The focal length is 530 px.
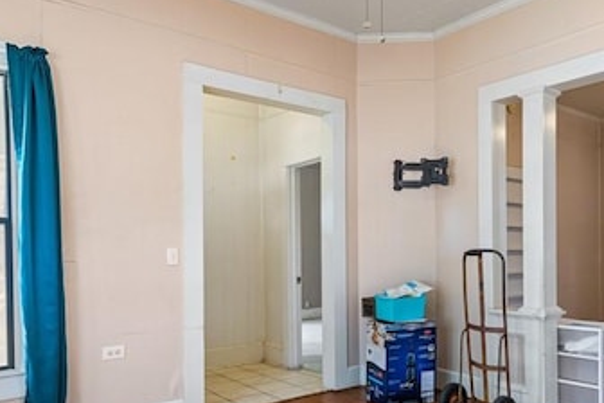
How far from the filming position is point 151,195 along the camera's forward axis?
161 inches

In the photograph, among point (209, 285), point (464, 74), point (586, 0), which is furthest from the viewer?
point (209, 285)

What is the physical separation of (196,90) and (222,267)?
237cm

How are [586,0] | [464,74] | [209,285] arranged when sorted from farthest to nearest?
[209,285] > [464,74] > [586,0]

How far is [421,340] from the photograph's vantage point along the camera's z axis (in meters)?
4.27

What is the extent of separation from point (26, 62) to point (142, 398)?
2.28 metres

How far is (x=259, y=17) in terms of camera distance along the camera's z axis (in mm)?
4702

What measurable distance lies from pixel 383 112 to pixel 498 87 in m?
1.15

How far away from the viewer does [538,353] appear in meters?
3.75

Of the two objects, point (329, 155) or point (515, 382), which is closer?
point (515, 382)

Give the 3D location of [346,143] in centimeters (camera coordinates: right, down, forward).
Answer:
(44, -53, 502)

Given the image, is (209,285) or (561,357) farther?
(209,285)

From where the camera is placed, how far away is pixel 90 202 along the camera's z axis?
3.86 meters

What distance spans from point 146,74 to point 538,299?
333cm

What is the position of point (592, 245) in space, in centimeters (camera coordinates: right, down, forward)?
(418, 62, 703)

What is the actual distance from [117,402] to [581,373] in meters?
3.37

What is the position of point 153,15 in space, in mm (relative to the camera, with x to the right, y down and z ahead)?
(-1006, -1302, 4243)

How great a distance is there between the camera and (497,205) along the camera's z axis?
427 cm

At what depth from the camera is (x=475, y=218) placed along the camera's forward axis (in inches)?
174

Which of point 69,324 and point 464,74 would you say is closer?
point 69,324

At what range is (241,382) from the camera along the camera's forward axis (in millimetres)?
5291

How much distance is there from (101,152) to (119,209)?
1.29ft

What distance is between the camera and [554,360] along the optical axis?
12.3 ft
